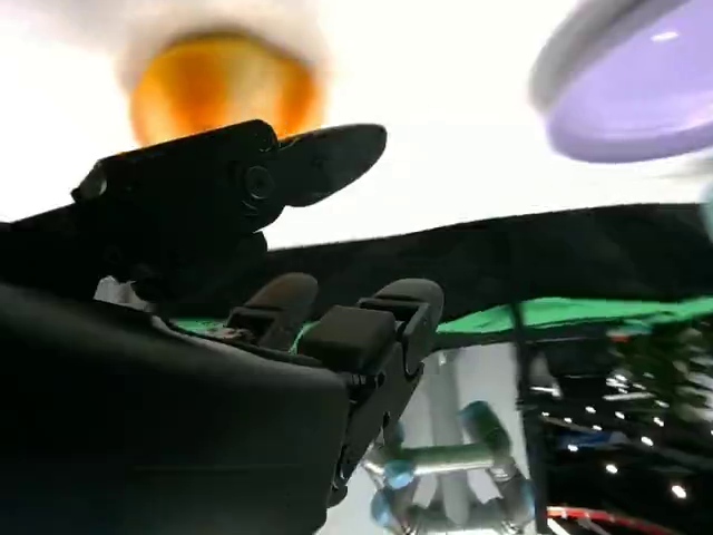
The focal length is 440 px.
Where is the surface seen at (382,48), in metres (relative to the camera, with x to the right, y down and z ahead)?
(0.014, -0.115, 0.224)

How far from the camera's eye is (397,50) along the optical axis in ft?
0.741

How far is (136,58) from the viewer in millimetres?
218

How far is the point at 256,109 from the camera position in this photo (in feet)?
0.741

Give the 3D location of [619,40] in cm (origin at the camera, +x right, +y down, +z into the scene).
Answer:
(12.1, -10.6, 19.9)

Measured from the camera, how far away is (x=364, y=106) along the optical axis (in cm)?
27.8

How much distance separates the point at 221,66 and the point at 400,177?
215mm

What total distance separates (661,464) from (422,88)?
4.949m

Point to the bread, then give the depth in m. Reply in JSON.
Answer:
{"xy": [217, 89], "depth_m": 0.216}

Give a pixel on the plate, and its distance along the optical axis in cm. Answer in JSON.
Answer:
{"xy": [631, 89], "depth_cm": 26.4}

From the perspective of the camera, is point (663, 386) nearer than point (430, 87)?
No

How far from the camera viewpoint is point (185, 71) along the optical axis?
8.41 inches

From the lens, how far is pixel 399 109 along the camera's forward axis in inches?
11.18

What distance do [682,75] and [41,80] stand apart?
0.358 m

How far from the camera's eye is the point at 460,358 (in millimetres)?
1612

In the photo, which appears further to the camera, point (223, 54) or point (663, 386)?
point (663, 386)

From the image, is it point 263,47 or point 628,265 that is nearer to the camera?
point 263,47

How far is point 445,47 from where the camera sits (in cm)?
22.6

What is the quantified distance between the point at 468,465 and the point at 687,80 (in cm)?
124.6
